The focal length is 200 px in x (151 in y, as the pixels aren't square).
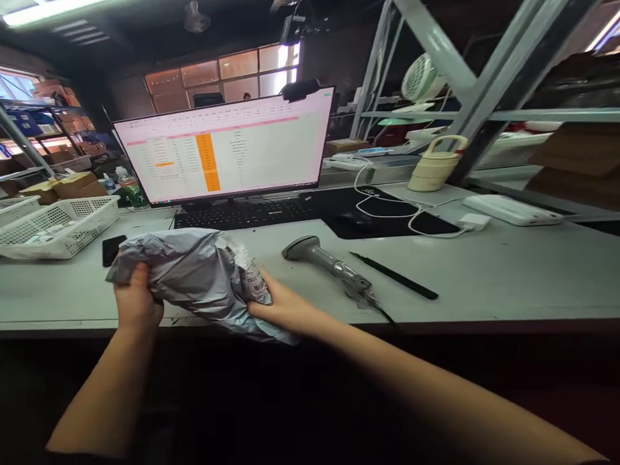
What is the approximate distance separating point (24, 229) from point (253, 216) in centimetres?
84.6

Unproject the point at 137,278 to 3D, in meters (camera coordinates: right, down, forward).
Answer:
(-0.195, 0.077, 0.191)

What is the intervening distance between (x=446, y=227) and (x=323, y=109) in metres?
0.478

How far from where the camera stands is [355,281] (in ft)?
1.355

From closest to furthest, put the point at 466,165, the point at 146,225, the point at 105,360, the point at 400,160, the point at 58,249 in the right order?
1. the point at 105,360
2. the point at 58,249
3. the point at 146,225
4. the point at 466,165
5. the point at 400,160

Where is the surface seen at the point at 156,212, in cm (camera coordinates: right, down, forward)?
(-56.4, -10.7, 65.5)

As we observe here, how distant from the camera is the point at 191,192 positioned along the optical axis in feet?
1.863

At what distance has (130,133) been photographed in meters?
0.382

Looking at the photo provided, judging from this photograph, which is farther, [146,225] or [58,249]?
[146,225]

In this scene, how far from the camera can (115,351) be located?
181 mm

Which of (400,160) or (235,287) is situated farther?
(400,160)

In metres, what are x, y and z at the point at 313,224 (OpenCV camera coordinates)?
(0.009, -0.030, 0.649)

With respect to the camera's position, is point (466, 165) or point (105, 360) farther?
point (466, 165)

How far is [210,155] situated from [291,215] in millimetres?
332

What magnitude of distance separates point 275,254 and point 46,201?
1014 mm

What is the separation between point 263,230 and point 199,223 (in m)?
0.199

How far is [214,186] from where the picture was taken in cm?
58.3

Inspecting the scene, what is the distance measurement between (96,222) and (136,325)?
23.07 inches

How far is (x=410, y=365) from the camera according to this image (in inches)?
11.41

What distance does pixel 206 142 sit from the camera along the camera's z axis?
0.488m

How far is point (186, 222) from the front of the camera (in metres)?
0.568

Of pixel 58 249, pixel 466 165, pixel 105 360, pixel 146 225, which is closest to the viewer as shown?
pixel 105 360

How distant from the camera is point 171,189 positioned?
52.8 cm
